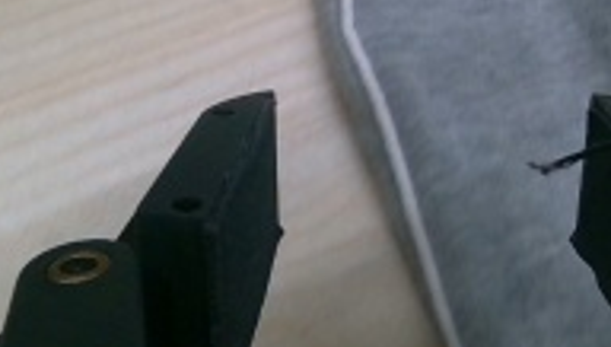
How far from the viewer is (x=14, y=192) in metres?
0.14

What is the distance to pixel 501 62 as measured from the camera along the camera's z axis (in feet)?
0.49

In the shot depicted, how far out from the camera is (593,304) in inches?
4.73

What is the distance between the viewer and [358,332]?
0.418 feet

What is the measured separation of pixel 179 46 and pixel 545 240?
0.09 meters

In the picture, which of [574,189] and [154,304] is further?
[574,189]

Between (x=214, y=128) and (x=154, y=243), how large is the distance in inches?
0.84

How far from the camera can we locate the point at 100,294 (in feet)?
0.22

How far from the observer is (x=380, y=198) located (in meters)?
0.14

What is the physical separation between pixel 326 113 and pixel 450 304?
0.151 feet

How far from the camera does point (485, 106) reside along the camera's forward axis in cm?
14.4

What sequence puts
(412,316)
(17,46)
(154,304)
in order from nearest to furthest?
1. (154,304)
2. (412,316)
3. (17,46)

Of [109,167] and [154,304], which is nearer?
[154,304]

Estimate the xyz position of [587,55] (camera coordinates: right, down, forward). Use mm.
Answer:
(63, -26, 148)

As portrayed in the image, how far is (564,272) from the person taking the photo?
4.95 inches

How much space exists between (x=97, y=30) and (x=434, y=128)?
7.5cm

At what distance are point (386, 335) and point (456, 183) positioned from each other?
0.108 ft

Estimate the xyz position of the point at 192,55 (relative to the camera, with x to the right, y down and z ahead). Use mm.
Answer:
(-24, -25, 149)

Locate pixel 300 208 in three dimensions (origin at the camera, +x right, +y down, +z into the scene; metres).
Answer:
(-0.001, 0.007, 0.136)

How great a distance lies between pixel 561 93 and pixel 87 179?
0.325ft

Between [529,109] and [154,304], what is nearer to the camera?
[154,304]

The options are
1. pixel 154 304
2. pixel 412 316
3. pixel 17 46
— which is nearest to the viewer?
pixel 154 304

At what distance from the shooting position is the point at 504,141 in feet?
0.46
